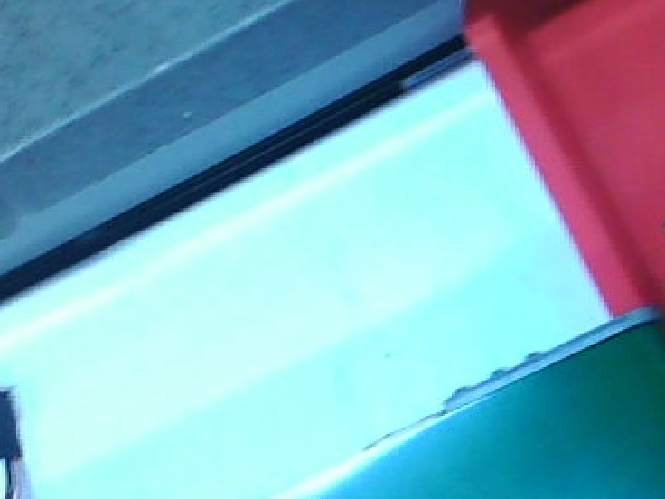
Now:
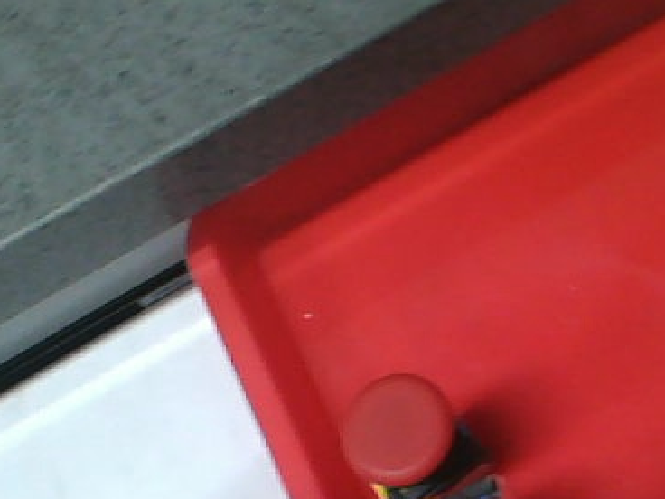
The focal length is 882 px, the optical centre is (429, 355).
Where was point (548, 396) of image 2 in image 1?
out of view
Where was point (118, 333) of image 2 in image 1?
[384, 111]
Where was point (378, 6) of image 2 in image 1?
out of view
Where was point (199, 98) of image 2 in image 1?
out of view
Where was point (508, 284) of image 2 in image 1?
out of view
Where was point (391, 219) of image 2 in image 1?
out of view
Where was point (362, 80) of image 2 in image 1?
out of view
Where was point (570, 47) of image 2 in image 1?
out of view
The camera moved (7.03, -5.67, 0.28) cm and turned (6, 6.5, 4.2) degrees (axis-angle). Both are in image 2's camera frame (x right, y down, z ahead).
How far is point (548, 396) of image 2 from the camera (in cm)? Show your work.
In image 1: out of view, so can't triangulate
Depth ≈ 35.7 cm
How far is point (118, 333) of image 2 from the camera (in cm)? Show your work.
In image 1: (384, 111)
Lens distortion: small
Corrected for the turn = (384, 111) rotated by (-6, -6.5, -4.2) degrees = (271, 213)
Parallax in x = 271 - 118 = 153 px
Pixels from centre = 271 - 429 = -158 px
Depth = (focal length · move right - pixels from centre · move ahead) / parallax = (882 · 7.03 - (-158) · 0.28) / 153 = (6200.46 - (-44.24)) / 153 = 6244.7 / 153 = 40.8 cm
